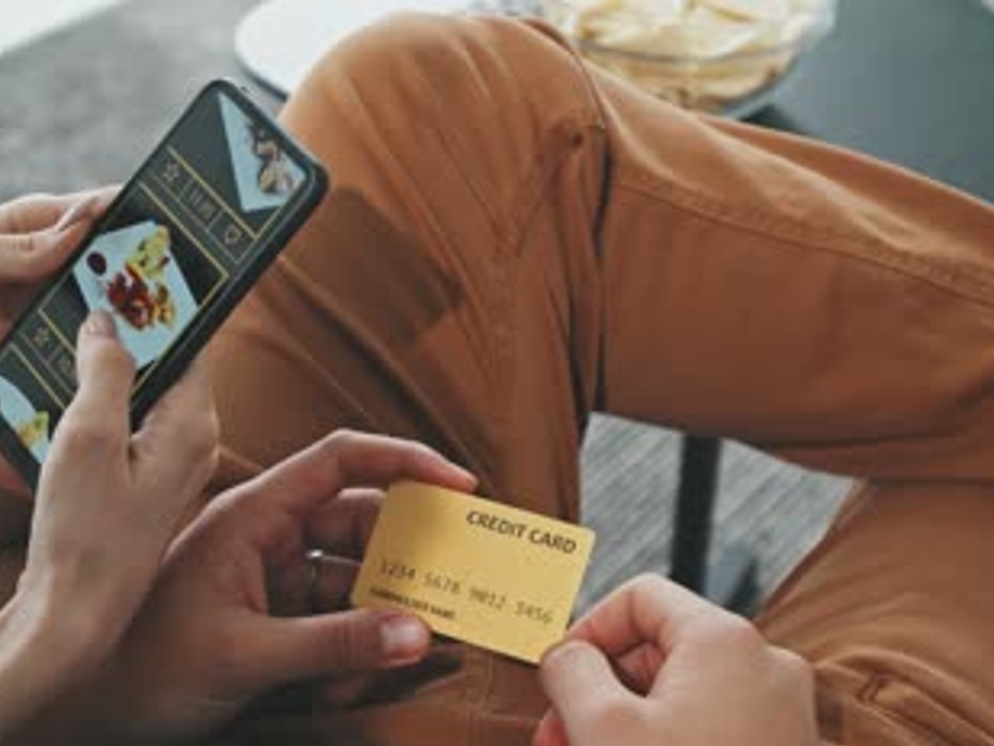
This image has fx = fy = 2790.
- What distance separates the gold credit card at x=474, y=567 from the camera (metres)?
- 1.029 metres
